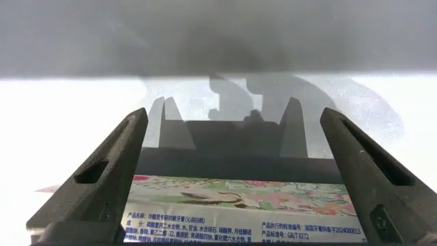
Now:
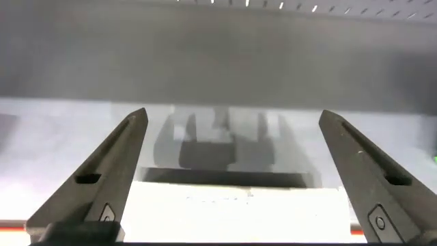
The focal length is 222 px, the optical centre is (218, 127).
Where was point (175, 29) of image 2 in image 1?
out of view
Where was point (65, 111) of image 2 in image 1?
out of view
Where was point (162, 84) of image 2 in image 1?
[115, 41]
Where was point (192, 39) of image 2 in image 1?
out of view
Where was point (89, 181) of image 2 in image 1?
on the gripper
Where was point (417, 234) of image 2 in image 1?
on the gripper
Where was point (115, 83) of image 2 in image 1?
[43, 46]
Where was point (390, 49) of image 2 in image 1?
out of view
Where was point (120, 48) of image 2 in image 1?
out of view
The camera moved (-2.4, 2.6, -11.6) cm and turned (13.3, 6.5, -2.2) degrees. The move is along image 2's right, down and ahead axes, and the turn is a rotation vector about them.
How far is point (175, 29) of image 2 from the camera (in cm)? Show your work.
Same point in image 1: out of view, so can't triangulate
Depth ≈ 32.1 cm
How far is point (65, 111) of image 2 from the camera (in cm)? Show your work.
Same point in image 1: out of view, so can't triangulate
Depth ≈ 27.0 cm
